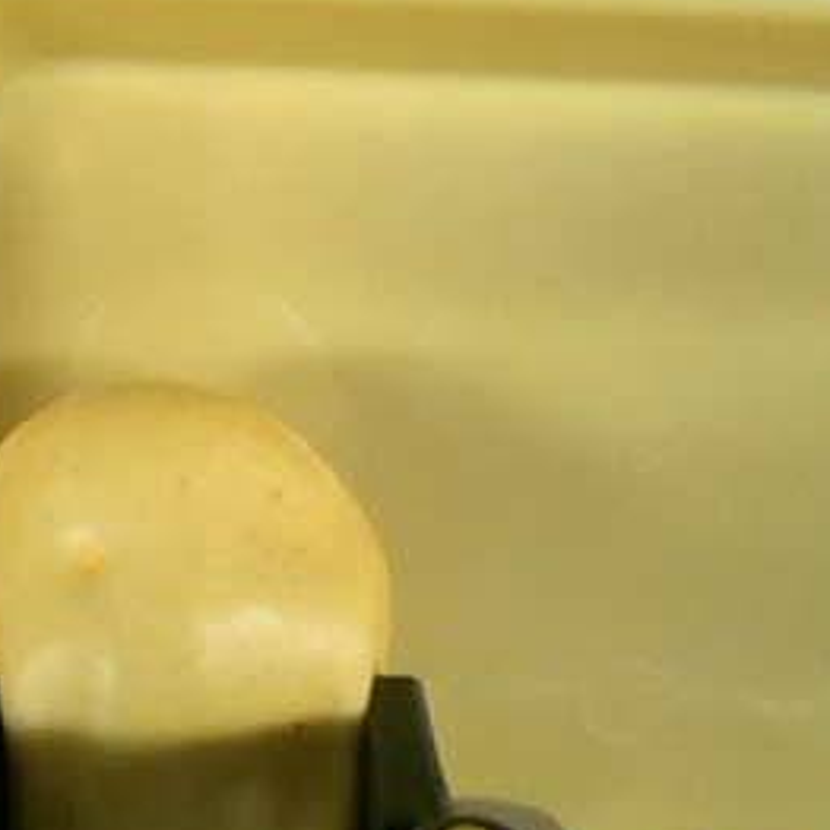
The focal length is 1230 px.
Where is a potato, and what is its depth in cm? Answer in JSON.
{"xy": [175, 638], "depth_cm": 14.4}
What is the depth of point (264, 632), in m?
0.146
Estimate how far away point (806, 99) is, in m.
0.205
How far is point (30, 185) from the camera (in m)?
0.205
